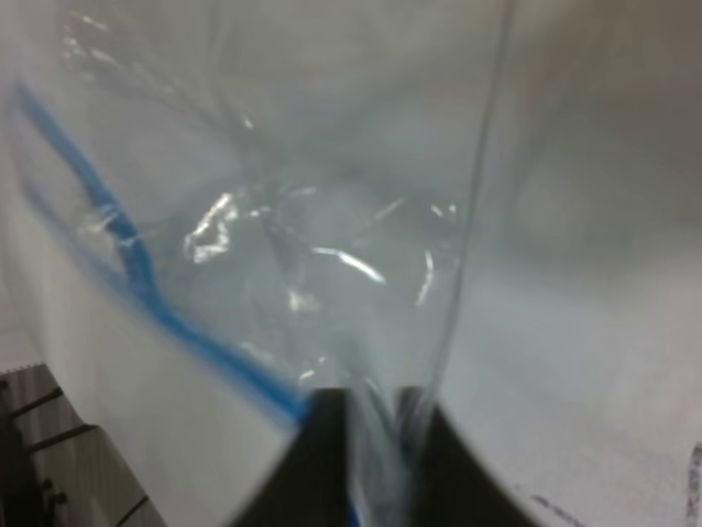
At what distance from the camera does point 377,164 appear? 20.5 cm
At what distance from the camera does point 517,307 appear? 17.1 cm
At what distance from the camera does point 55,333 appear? 50.5 cm
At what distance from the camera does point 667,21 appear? 13.1 cm
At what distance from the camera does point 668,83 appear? 13.3 cm
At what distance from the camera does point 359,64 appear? 20.5 cm
